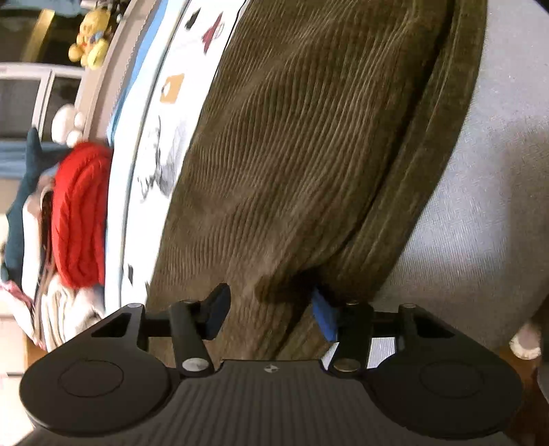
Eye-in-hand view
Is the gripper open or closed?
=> The gripper is open.
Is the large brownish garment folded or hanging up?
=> Folded
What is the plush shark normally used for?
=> Playing or cuddling
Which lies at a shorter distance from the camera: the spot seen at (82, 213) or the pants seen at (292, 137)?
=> pants
